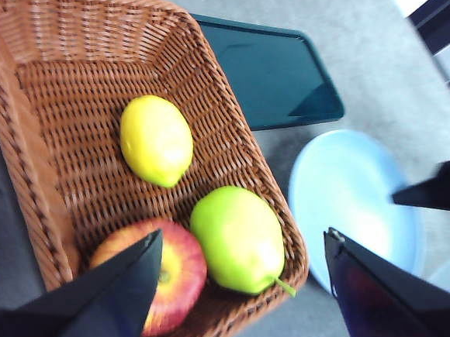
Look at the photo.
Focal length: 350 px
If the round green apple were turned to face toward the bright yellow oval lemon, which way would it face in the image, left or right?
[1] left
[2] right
1
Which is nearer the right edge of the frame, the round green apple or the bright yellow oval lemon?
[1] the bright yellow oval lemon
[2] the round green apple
2
